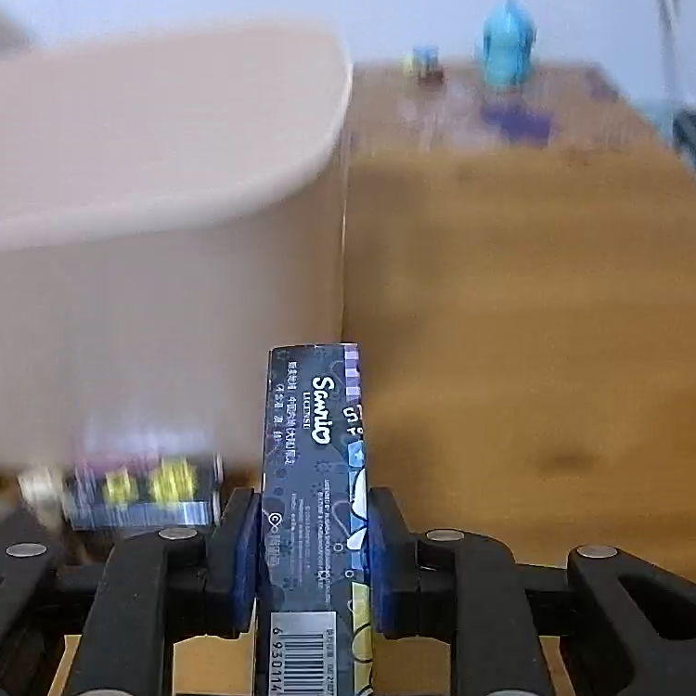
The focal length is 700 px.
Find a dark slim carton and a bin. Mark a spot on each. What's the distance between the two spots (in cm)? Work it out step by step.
Dark slim carton: at (314, 513), depth ≈ 12.3 cm
Bin: at (58, 253), depth ≈ 17.4 cm
Offset in the image plane ≈ 8.7 cm
Depth offset = 17.4 − 12.3 = 5.1 cm
Straight-line distance = √(offset in the image plane² + depth offset²) = √(8.7² + 5.1²) = 10.1 cm
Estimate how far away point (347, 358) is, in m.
0.149
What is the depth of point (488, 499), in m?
0.240
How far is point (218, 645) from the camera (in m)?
0.206
